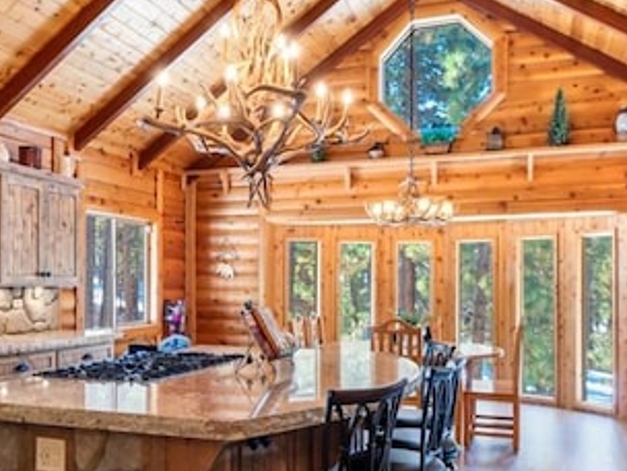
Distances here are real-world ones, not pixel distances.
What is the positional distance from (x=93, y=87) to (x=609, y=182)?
509cm

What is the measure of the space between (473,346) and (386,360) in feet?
9.62

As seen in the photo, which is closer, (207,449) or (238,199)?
(207,449)

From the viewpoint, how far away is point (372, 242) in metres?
8.93

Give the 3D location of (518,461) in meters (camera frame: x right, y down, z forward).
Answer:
(1.57, 1.76, 5.80)

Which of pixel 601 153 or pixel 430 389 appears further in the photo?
pixel 601 153

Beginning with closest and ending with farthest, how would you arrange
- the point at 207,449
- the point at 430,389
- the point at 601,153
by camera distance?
the point at 207,449, the point at 430,389, the point at 601,153

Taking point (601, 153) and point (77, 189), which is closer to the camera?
point (77, 189)

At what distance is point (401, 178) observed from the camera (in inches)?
330

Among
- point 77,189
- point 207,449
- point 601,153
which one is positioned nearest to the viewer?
point 207,449

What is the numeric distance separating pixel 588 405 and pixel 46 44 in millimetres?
6535

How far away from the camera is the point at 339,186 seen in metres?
8.50

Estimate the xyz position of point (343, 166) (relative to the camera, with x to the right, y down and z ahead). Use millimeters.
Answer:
(305, -755, 8329)

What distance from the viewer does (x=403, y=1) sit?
8064 millimetres

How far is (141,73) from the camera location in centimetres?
668

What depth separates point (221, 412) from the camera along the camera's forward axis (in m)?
2.36

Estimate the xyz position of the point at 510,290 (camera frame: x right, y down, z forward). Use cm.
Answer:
(218, 63, 856)

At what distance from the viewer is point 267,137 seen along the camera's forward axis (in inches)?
134

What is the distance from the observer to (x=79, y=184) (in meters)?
6.37

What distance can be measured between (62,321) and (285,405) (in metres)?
4.69

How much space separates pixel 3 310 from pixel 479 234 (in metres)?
5.35

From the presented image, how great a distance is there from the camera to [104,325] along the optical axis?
24.3ft

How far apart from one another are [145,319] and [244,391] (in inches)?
224
